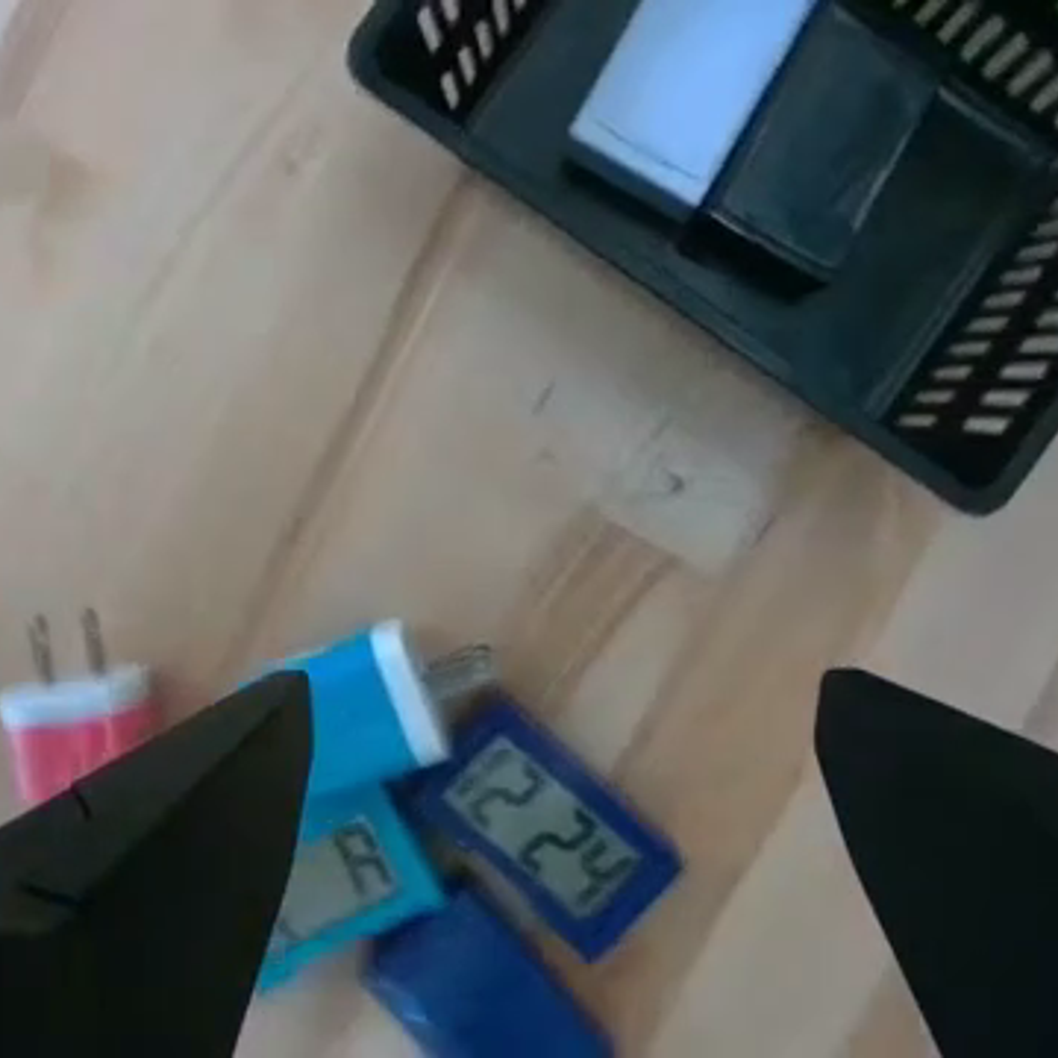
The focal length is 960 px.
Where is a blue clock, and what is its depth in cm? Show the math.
Position in the image: (515, 797)
Edge pixels: (506, 874), (593, 774)
Apparent size = √((593 − 506)² + (874 − 774)²) = 133 px
Physical size ≈ 3.2 cm
Distance from the camera = focal length × physical size / apparent size = 960 × 3.2 / 133 = 23.1 cm
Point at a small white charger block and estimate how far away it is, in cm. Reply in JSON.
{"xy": [686, 77], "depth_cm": 21.6}
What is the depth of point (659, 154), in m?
0.217
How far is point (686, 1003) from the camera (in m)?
0.245
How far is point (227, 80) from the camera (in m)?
0.233
